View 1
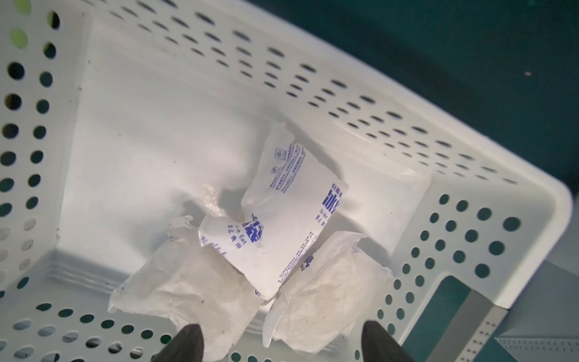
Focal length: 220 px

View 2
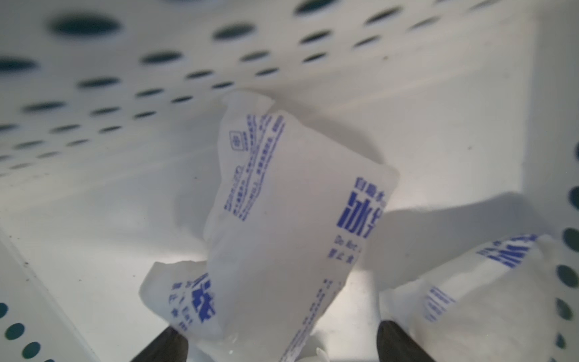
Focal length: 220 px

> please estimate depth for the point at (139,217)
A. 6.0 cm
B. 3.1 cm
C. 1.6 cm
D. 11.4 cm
D.
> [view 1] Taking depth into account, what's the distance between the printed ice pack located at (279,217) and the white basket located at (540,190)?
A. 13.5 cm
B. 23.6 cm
A.
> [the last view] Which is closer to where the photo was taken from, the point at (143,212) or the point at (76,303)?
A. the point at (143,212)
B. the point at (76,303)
A.
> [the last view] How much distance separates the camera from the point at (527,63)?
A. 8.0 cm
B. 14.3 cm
A.
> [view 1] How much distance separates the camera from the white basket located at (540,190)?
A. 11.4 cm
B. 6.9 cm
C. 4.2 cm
A.
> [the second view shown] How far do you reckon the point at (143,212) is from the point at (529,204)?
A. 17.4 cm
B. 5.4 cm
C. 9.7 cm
A.
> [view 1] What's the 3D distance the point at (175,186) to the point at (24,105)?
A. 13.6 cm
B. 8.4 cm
B.
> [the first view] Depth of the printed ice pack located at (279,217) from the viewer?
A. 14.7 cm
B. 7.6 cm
A.
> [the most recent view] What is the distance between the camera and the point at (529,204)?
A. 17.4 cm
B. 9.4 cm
B.
